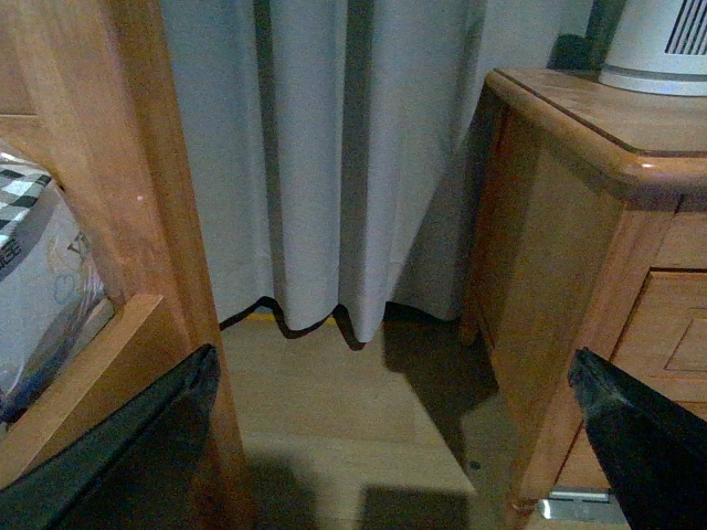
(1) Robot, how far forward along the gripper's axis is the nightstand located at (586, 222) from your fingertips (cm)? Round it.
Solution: 27 cm in the pointing direction.
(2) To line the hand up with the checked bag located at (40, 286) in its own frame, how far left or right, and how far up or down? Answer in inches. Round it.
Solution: The gripper should go 8 in left and 3 in down.
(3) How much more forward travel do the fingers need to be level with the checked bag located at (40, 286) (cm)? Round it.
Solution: About 14 cm, forward only.
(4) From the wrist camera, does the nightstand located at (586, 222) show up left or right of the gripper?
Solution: Right!
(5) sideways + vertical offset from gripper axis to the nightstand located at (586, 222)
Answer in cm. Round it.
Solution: To line the gripper up with the nightstand located at (586, 222) in its own frame, it should move 19 cm right and 8 cm down.
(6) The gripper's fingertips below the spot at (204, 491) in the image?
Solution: No.
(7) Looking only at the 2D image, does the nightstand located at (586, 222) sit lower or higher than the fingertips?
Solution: In the 2D image, the nightstand located at (586, 222) appears higher than the fingertips.
